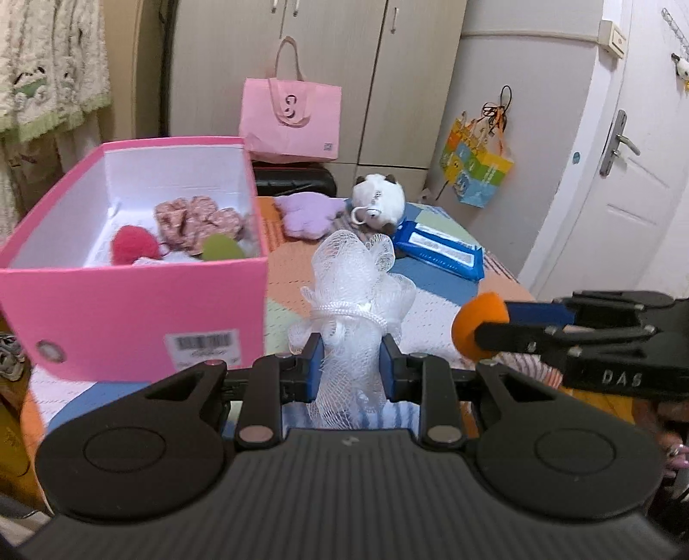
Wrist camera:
Query: Between the pink box seen at (129, 310) and the pink bag seen at (290, 120), which is nearer the lens?
Result: pink box
Query: What's the distance between the purple plush seen at (308, 215) and the spot at pixel (288, 244) (inches)? Just the number.
Result: 1.7
Query: Tell me how far into the scene the purple plush seen at (308, 215) sits, measured from the camera. Use inches. Just the number.
Result: 15.8
Query: What's the z-distance of the white plush toy seen at (379, 202) from the camera (inches)? Just the number.
Result: 16.9
Query: Nearer to camera: the red pompom seen at (134, 243), or the blue wipes pack seen at (439, 250)?
Result: red pompom
Query: Say the depth of the green sponge seen at (221, 247). Use inches. Just the number.
Result: 12.1
Query: Looking at this photo, what's the depth of the spot at pixel (288, 244) (inches)? Just the number.
Result: 15.5
Query: Measure how far the blue wipes pack seen at (439, 250) and the pink bag seen at (290, 120) are from each other. Use inches. Just the number.
Result: 28.4
